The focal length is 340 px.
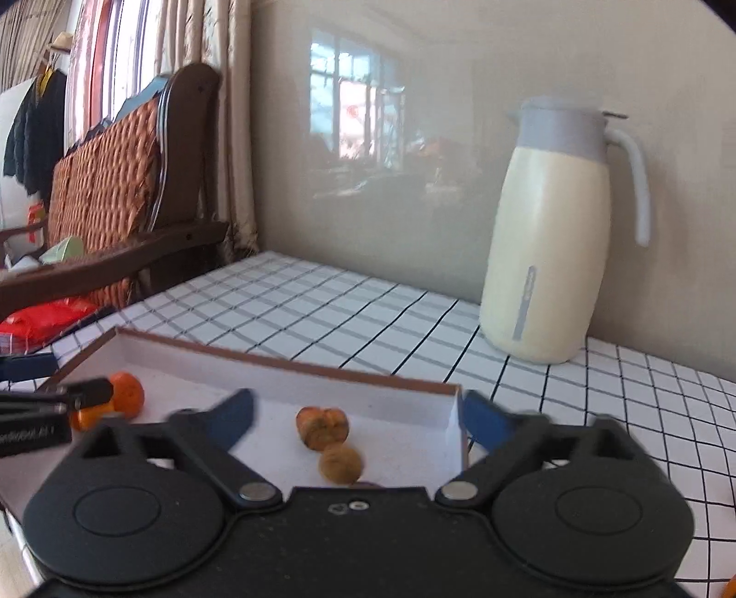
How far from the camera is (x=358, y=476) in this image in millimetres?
195

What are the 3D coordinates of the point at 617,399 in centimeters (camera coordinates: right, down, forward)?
(26.2, 8.9, 26.9)

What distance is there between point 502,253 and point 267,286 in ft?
1.088

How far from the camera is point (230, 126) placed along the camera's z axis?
22.42 inches

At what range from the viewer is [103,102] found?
124.5 cm

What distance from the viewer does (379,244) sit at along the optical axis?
0.552 metres

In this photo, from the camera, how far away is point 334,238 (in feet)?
1.961

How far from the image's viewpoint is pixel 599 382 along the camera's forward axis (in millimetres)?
297

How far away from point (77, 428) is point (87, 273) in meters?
0.309

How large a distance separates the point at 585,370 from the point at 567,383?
42 mm

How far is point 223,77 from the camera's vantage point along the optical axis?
1.728 ft

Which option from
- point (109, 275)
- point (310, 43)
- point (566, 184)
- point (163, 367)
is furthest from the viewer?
point (310, 43)

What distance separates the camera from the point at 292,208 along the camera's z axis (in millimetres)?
627

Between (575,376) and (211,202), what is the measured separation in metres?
0.703

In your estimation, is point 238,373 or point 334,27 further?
point 334,27

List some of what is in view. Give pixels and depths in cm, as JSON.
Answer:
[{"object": "counter", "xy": [368, 313], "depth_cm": 43.2}, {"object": "reddish-brown dried fruit", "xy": [321, 428], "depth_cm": 21.8}]

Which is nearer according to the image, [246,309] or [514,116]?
[514,116]

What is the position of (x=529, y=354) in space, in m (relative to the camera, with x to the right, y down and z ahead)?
(0.177, 0.045, 0.327)
